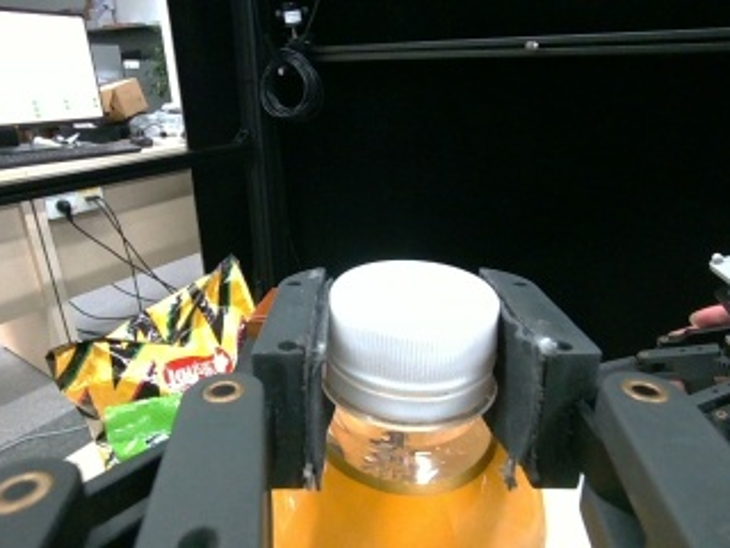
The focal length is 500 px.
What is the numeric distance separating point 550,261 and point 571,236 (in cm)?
7.5

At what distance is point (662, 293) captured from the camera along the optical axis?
41.21 inches

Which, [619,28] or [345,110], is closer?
[619,28]

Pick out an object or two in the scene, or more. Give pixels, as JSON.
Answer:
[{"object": "white ribbed cap", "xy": [414, 332]}]

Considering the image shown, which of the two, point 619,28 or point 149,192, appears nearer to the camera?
point 619,28

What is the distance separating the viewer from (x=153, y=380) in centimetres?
33.2

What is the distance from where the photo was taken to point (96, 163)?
1257 millimetres

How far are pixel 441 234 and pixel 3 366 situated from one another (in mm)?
1657

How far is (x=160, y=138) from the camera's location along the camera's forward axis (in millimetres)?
1767

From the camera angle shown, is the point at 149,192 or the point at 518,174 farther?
the point at 149,192

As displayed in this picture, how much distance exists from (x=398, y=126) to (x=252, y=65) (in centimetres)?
42.3

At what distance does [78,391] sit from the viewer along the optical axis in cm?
31.7

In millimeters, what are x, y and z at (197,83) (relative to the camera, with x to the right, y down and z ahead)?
(-434, -493, 1275)

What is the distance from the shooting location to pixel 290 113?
51.16 inches

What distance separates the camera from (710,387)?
0.976 ft

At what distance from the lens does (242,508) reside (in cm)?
4.8

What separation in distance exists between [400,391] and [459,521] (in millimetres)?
23

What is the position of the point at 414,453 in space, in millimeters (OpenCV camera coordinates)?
(8, 28, 78)
